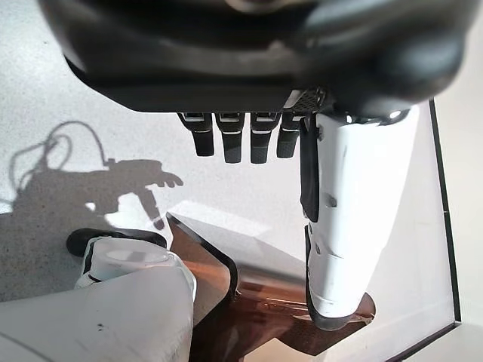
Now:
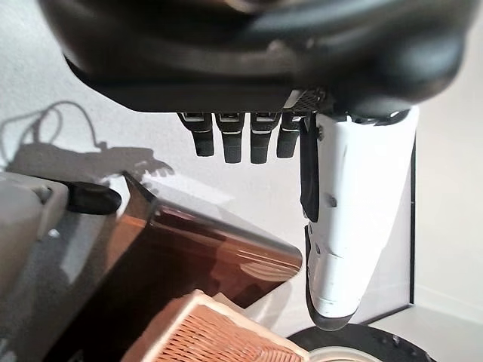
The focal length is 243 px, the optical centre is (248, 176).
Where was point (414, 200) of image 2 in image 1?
[448, 210]
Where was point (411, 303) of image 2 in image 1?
[458, 321]
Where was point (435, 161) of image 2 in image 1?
[465, 166]
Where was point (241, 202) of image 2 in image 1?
[277, 232]
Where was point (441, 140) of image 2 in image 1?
[468, 145]
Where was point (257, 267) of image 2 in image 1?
hidden
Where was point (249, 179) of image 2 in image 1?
[283, 207]
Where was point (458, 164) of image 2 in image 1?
out of view
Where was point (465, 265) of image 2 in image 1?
out of view
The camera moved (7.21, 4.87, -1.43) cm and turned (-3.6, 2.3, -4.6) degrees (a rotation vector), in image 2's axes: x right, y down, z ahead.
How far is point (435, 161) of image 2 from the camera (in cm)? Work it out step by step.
Same point in image 1: (465, 166)
Lens distortion: small
Without the rotation = (465, 166) rotated by (3.6, -2.3, 4.6) degrees = (449, 168)
Parallax in x = 449 − 435 = 14 px
Pixels from centre = 449 − 248 = 201 px
Depth = (focal length × move right − pixels from centre × move ahead) / parallax = (243 × 7.21 − 201 × (-1.43)) / 14 = (1752.03 − (-287.43)) / 14 = 2039.46 / 14 = 145.7 cm
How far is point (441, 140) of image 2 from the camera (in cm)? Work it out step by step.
Same point in image 1: (468, 145)
Lens distortion: small
Without the rotation = (468, 145) rotated by (3.6, -2.3, 4.6) degrees = (455, 148)
Parallax in x = 455 − 441 = 14 px
Pixels from centre = 455 − 248 = 207 px
Depth = (focal length × move right − pixels from centre × move ahead) / parallax = (243 × 7.21 − 207 × (-1.43)) / 14 = (1752.03 − (-296.01)) / 14 = 2048.04 / 14 = 146.3 cm
